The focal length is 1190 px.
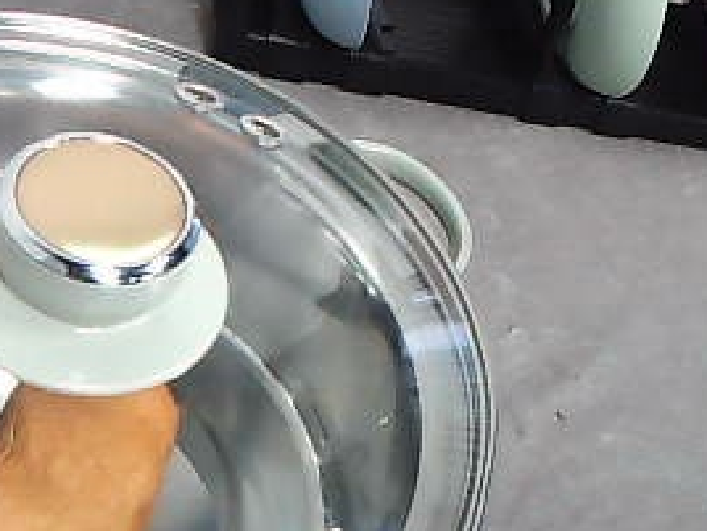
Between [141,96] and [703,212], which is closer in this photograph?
[141,96]

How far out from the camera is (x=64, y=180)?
288mm

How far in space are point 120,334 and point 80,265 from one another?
0.076 ft

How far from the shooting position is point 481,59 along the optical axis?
69.2 centimetres

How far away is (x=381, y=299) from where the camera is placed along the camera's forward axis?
1.289 feet

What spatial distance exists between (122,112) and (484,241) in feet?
0.85

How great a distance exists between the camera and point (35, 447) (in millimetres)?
341

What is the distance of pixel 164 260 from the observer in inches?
11.18

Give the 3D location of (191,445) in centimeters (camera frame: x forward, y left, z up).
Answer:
(44.6, 6.0, -6.6)

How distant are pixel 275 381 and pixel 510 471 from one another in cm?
12.9

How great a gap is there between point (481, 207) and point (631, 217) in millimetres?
92

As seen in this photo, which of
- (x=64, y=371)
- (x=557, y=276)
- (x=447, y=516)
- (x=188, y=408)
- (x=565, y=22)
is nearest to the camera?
(x=64, y=371)

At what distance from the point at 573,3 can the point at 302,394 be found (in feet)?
1.02

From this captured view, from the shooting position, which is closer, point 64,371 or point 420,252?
point 64,371

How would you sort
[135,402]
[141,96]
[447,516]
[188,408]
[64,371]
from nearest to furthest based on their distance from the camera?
[64,371], [447,516], [135,402], [141,96], [188,408]

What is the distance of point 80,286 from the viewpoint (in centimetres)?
27.8

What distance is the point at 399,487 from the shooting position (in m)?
0.37

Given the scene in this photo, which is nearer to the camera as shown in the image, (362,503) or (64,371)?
(64,371)

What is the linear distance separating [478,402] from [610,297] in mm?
266

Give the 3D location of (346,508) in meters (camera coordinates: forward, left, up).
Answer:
(0.420, 0.002, -0.085)

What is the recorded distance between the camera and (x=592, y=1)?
62.3 cm

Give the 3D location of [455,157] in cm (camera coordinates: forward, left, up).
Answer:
(64.0, -5.4, 5.8)

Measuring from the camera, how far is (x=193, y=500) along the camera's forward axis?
436 mm
